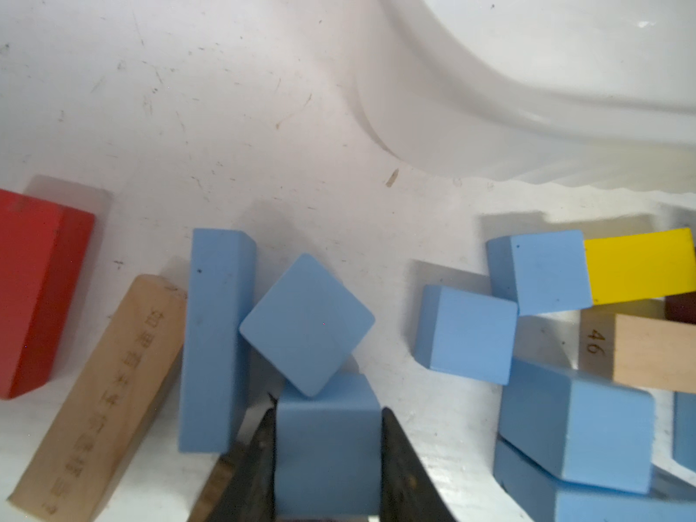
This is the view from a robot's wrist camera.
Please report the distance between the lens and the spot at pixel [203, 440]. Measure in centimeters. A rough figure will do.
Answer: About 8 cm.
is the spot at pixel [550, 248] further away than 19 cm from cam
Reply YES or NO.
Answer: NO
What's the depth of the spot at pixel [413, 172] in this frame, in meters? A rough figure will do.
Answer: It's about 0.13 m away.
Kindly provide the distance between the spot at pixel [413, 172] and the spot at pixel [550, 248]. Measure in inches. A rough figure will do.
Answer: They're about 2 in apart.
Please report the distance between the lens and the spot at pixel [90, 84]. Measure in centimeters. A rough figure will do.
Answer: 11 cm, roughly.
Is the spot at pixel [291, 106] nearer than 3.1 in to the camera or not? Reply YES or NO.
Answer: NO
